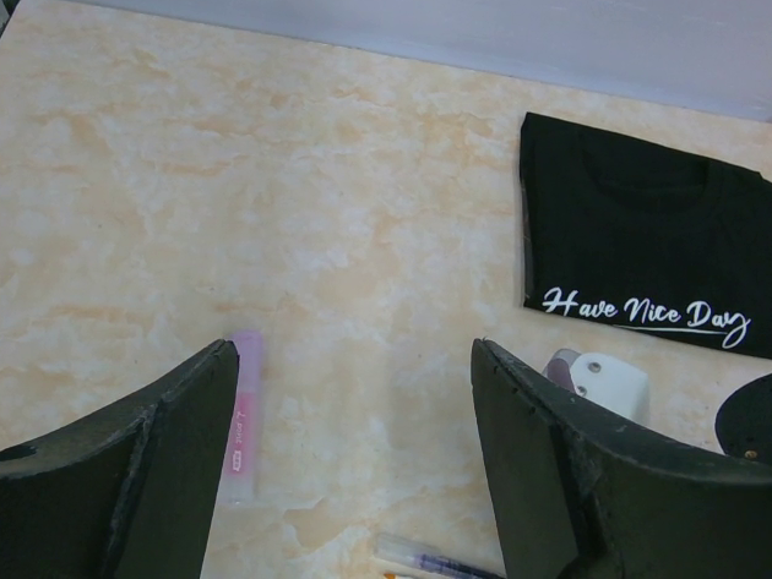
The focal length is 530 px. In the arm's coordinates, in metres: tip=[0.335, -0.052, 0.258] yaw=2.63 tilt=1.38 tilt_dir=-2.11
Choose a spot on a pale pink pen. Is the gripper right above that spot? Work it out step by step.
Pale pink pen: pixel (242, 453)
Going straight down, the gripper lands at: (299, 487)
Error right in the picture ≈ -0.040 m
Error up in the picture ≈ 0.019 m
Picture right, in the arm's axes = (cos(yaw), sin(yaw)) = (cos(2.63), sin(2.63)) = (-0.872, 0.490)
Picture up, in the arm's axes = (-sin(yaw), cos(yaw)) = (-0.490, -0.872)
Move = error right * picture right + error up * picture up = -0.040 * (-0.872, 0.490) + 0.019 * (-0.490, -0.872) = (0.026, -0.036) m
New position = tip + move = (0.335, -0.052) + (0.026, -0.036) = (0.361, -0.088) m
Length of the move = sqrt(0.026^2 + (-0.036)^2) = 0.044 m
Lined up (within 0.02 m)? 0.044 >= 0.02, so no
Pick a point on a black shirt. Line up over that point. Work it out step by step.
Black shirt: pixel (663, 257)
Going straight down, the gripper lands at: (299, 487)
Error right in the picture ≈ 0.308 m
Error up in the picture ≈ 0.191 m
Picture right, in the arm's axes = (cos(yaw), sin(yaw)) = (cos(2.63), sin(2.63)) = (-0.872, 0.490)
Picture up, in the arm's axes = (-sin(yaw), cos(yaw)) = (-0.490, -0.872)
Move = error right * picture right + error up * picture up = 0.308 * (-0.872, 0.490) + 0.191 * (-0.490, -0.872) = (-0.362, -0.016) m
New position = tip + move = (0.335, -0.052) + (-0.362, -0.016) = (-0.027, -0.068) m
Length of the move = sqrt((-0.362)^2 + (-0.016)^2) = 0.362 m
Lined up to begin with (within 0.02 m)? 0.362 >= 0.02, so no
